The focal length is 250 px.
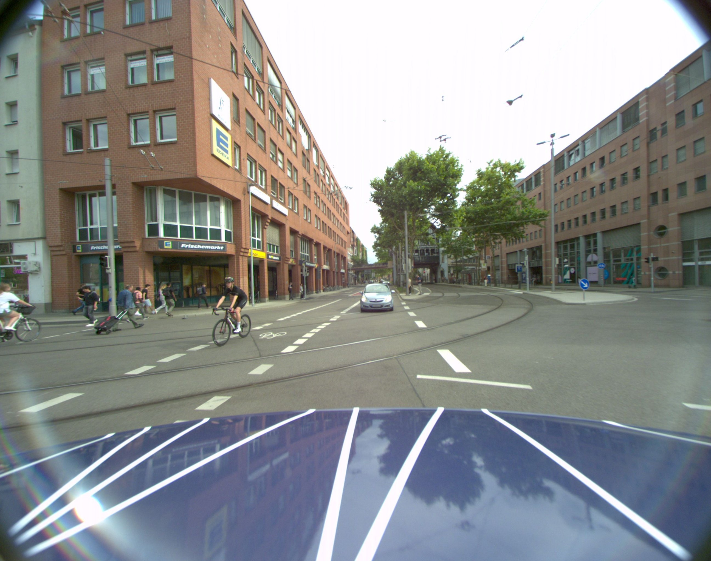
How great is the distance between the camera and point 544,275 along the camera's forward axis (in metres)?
42.3

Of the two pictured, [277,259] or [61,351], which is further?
[277,259]

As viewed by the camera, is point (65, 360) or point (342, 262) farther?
point (342, 262)

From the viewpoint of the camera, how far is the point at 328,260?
45.0 metres

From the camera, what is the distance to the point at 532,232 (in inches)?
1808

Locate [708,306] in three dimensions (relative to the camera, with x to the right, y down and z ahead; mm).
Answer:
(16580, 1095, 11785)

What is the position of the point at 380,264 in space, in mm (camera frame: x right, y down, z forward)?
(7306, -5828, 75996)

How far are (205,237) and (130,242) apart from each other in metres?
3.63

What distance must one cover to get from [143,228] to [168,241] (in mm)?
1622

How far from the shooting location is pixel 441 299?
19.4 m

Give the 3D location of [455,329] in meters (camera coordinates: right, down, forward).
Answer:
(3.28, 1.54, 8.27)

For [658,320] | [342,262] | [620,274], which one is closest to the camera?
[658,320]

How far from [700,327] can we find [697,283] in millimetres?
24323

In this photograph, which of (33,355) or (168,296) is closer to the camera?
(33,355)

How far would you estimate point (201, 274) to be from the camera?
759 inches

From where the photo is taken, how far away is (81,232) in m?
15.1

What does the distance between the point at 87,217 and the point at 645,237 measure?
154 feet

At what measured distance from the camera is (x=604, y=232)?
101ft

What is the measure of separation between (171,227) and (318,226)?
74.7 ft

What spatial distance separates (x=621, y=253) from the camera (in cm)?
2859

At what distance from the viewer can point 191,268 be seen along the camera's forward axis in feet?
59.9

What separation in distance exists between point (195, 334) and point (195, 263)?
11.0 m

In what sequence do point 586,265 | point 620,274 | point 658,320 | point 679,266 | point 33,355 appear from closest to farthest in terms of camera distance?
point 33,355 → point 658,320 → point 679,266 → point 620,274 → point 586,265
